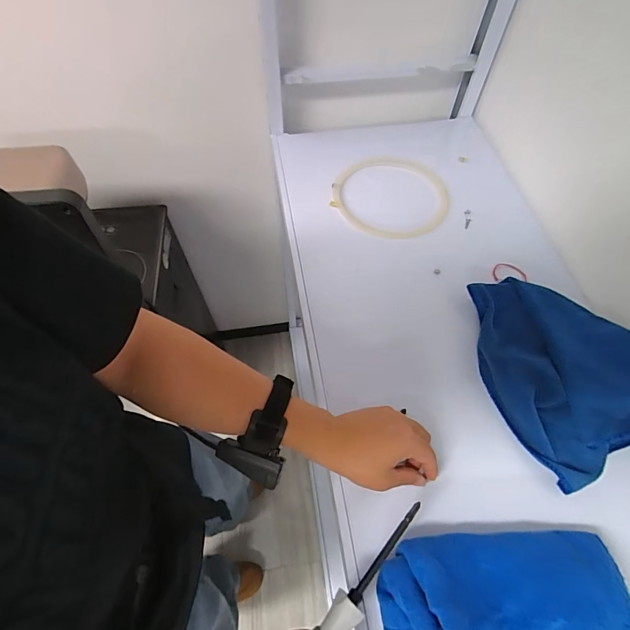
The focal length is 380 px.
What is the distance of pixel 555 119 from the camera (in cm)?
69.1

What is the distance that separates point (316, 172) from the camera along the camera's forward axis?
0.787 meters

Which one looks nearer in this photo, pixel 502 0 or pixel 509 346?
pixel 509 346

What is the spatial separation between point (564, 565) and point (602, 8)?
0.750 metres

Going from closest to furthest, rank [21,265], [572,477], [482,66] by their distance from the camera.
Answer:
[21,265] < [572,477] < [482,66]

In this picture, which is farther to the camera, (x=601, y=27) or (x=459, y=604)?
(x=601, y=27)

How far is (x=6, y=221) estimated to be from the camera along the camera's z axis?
0.744ft

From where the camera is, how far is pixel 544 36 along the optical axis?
2.037 feet

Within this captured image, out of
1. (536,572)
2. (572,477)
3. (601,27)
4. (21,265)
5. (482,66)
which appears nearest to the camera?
(21,265)

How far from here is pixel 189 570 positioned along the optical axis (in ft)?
1.287

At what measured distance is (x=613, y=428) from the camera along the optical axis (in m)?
0.391

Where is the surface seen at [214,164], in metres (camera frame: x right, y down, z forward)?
(-0.218, -0.327, 0.821)

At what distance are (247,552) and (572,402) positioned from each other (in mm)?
1068

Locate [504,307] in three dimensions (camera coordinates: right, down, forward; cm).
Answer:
(24.3, -1.0, 48.5)

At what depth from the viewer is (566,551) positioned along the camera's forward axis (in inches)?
13.89

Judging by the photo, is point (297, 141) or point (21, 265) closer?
point (21, 265)

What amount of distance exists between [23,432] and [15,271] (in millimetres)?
92

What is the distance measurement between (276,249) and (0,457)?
0.898 meters

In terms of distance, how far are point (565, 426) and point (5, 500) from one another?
483 millimetres

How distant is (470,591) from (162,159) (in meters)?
0.857

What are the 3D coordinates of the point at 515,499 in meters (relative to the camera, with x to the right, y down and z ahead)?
(0.213, 0.196, 0.401)

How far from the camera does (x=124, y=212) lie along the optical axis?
0.851 meters

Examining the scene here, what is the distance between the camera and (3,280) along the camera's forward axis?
20.8 cm
